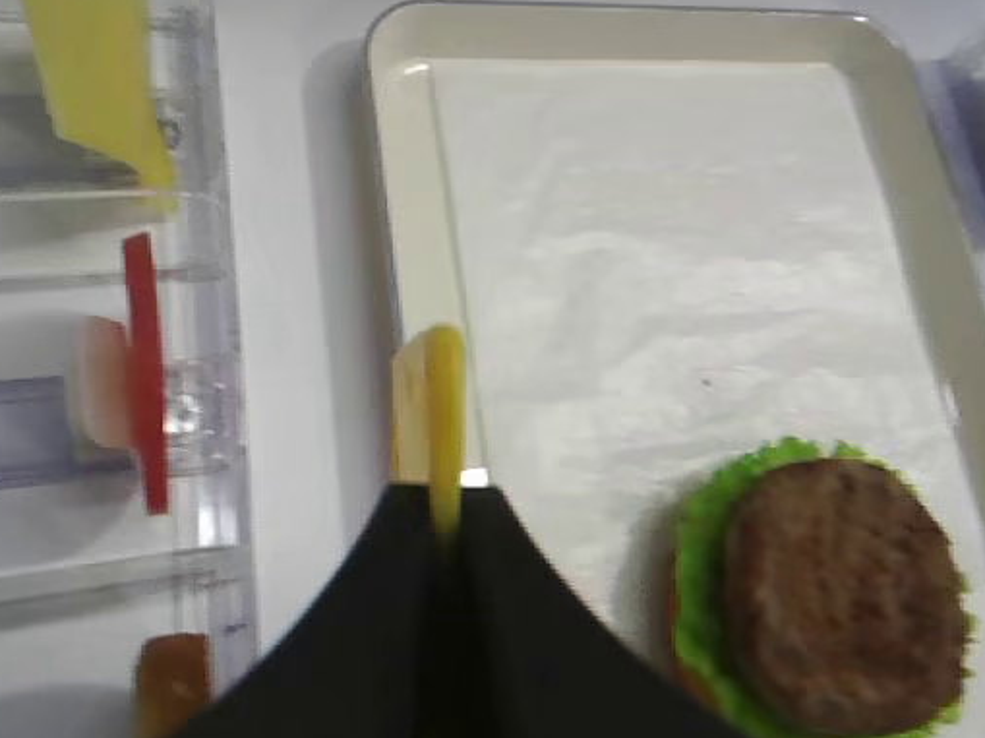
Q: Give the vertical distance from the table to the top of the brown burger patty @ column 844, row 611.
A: roughly 4.6 cm
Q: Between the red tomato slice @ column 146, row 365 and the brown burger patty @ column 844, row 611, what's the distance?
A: roughly 23.3 cm
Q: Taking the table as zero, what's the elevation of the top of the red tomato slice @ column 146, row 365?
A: roughly 7.2 cm
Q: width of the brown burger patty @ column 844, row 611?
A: roughly 8.2 cm
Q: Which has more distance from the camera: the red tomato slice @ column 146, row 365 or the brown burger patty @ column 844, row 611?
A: the brown burger patty
